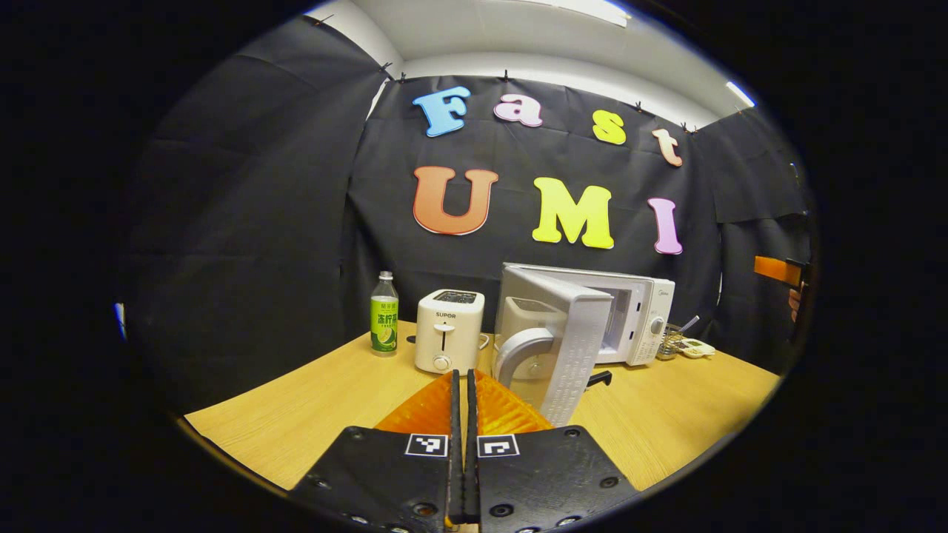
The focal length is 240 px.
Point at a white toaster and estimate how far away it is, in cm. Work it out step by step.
Position in the image: (449, 308)
Endpoints: (416, 327), (479, 335)
Size in pixels = √((479 - 416)² + (335 - 327)²) = 64 px
Real size ≈ 11.2 cm
Depth = focal length · real size / size in pixels = 240 · 11.2 / 64 = 42.0 cm
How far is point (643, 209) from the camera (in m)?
0.759
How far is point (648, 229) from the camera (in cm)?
74.9
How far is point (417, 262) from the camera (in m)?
0.778
